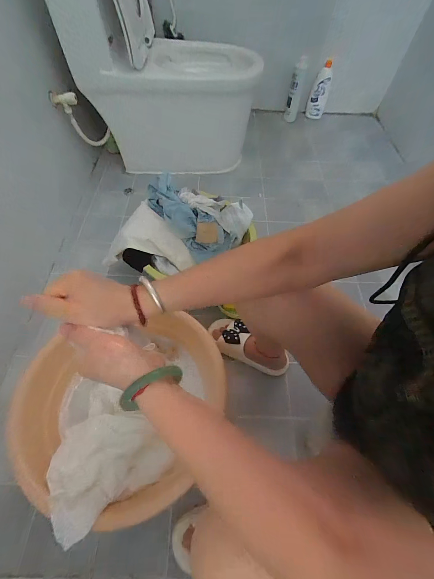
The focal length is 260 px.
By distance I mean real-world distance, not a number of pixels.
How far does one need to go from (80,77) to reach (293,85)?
113.2cm

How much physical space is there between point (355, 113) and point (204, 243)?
5.149ft

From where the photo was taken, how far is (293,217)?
1.209 metres

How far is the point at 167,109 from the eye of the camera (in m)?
1.090

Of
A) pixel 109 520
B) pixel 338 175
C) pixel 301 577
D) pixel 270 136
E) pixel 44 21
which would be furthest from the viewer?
pixel 270 136

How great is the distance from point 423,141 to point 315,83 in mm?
714

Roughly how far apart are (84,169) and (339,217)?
117.7 centimetres

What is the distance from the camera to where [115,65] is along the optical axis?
0.941 meters

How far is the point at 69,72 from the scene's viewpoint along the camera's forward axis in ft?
3.160

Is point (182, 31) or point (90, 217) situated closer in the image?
point (90, 217)

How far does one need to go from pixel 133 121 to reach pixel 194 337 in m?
1.018

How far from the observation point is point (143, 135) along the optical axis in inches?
48.17

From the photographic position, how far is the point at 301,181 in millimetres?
1323

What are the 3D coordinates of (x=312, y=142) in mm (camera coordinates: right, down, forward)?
(567, -877, 1570)

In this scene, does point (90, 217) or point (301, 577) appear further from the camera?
point (90, 217)

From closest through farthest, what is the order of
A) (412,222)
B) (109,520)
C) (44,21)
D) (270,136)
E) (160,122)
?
(412,222) → (109,520) → (44,21) → (160,122) → (270,136)

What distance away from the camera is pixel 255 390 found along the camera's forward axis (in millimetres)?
744

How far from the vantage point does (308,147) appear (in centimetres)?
154.1

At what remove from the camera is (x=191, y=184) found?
4.442ft

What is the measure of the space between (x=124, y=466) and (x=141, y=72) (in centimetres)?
121.6

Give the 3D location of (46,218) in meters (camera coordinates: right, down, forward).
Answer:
(-0.687, -0.284, 1.060)

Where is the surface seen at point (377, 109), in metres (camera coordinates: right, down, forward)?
(1.006, -1.126, 1.645)

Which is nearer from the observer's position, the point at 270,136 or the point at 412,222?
the point at 412,222
